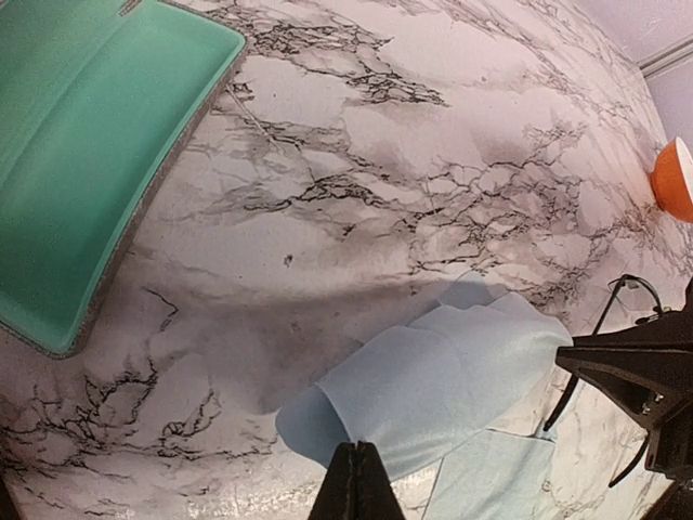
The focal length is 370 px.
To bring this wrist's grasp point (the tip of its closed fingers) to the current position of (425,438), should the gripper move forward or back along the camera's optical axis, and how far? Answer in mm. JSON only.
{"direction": "forward", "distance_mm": 18}

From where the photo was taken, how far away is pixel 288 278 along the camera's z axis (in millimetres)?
152

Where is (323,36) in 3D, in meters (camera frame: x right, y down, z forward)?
(-0.017, -0.134, 0.183)

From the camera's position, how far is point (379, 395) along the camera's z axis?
0.352ft

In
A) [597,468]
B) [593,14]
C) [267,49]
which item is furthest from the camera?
[593,14]

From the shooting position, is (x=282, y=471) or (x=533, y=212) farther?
(x=533, y=212)

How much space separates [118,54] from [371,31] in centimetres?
14.9

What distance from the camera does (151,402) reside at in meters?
0.12

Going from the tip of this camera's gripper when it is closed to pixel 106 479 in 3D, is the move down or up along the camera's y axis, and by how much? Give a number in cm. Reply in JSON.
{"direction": "down", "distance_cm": 3.1}

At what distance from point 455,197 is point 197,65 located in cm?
15.3

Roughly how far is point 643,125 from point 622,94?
0.213ft

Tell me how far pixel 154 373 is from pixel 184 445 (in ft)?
0.10

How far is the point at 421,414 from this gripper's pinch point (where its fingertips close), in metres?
0.03

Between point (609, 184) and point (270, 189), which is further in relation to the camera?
point (609, 184)

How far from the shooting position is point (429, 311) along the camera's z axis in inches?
7.00

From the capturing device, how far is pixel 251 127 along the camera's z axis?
0.16m

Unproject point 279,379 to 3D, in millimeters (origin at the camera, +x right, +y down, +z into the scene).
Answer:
(-30, 46, 143)

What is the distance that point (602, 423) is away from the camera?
9.12 inches

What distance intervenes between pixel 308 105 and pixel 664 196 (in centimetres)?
44.3

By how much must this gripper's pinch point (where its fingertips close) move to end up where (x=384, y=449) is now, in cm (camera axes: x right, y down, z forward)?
(0.8, 0.1, 0.6)

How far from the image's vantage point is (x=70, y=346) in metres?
0.10

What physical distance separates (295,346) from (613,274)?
279 millimetres

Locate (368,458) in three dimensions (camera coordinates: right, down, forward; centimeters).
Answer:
(0.4, 4.6, 8.1)

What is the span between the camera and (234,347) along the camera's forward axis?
13.9 cm

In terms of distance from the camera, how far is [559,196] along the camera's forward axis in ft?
0.81

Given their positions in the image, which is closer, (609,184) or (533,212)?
(533,212)

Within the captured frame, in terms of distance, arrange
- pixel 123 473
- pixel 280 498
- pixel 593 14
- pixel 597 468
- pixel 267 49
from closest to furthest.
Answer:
1. pixel 123 473
2. pixel 280 498
3. pixel 267 49
4. pixel 597 468
5. pixel 593 14
